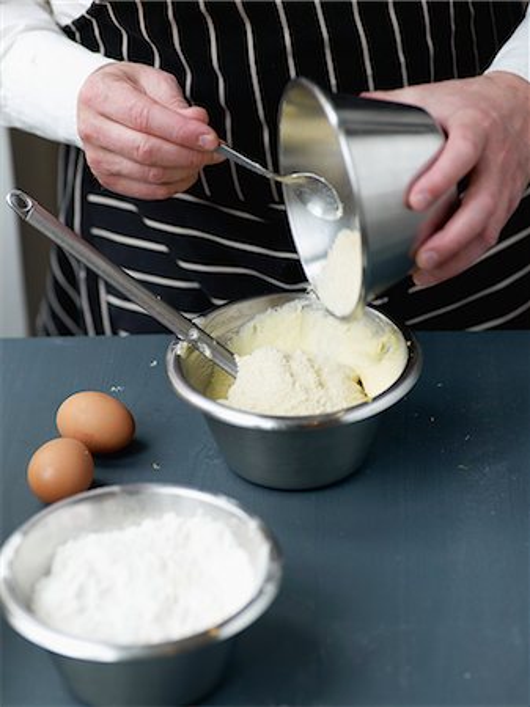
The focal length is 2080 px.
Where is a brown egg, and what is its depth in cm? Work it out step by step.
Location: (96, 421)
Endpoints: (58, 409), (132, 434)
Apparent size = √((132 − 58)² + (434 − 409)²) = 78 px
True size ≈ 5.9 cm
Distance from the camera = focal length × true size ÷ apparent size = 2080 × 5.9 ÷ 78 = 157.3 cm
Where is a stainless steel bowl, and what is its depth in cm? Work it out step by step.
Location: (283, 435)
Endpoints: (167, 369), (371, 442)
Apparent size = √((371 − 167)² + (442 − 369)²) = 217 px
True size ≈ 15.7 cm
Distance from the camera = focal length × true size ÷ apparent size = 2080 × 15.7 ÷ 217 = 150.5 cm
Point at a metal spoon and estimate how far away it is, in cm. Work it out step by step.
Location: (121, 280)
Endpoints: (8, 194), (236, 369)
Apparent size = √((236 − 8)² + (369 − 194)²) = 287 px
True size ≈ 21.7 cm
Distance from the camera = focal length × true size ÷ apparent size = 2080 × 21.7 ÷ 287 = 157.3 cm
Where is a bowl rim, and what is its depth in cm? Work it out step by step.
Location: (298, 421)
Endpoints: (175, 390), (417, 377)
Apparent size = √((417 − 175)² + (390 − 377)²) = 242 px
True size ≈ 17.4 cm
Distance from the camera = focal length × true size ÷ apparent size = 2080 × 17.4 ÷ 242 = 149.6 cm
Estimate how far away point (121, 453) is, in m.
1.58
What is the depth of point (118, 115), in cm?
162.7
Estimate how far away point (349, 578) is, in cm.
143.4
